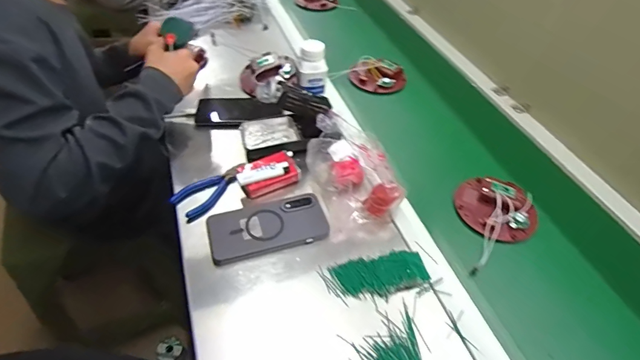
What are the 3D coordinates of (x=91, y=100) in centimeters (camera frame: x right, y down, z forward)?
(-39.6, -13.8, 67.5)

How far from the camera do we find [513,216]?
0.579m

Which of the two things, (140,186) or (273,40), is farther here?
(273,40)

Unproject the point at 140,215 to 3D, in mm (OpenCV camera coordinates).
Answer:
(-396, 78, 861)

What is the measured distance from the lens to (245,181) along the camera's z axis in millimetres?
581

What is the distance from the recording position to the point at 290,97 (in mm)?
610

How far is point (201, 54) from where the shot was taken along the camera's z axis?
844mm

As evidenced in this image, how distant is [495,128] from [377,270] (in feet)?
2.480

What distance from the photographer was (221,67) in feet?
3.034

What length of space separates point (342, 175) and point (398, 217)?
0.368ft

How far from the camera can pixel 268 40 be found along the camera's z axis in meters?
0.993

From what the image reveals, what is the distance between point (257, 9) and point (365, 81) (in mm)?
412

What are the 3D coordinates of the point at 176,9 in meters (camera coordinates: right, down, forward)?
(-0.375, -0.446, 1.020)

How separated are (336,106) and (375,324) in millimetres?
441

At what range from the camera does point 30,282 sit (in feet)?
2.697

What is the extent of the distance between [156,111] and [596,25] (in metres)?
1.244

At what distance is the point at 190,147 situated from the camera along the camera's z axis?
27.16 inches

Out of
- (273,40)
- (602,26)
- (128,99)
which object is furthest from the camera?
(602,26)

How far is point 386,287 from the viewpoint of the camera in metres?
0.504

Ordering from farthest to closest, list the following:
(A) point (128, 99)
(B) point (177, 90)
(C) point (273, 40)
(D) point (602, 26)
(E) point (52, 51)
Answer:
(D) point (602, 26)
(C) point (273, 40)
(B) point (177, 90)
(A) point (128, 99)
(E) point (52, 51)

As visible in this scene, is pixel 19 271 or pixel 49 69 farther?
pixel 19 271

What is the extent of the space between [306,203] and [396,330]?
0.215 meters

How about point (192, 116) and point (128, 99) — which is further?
point (192, 116)
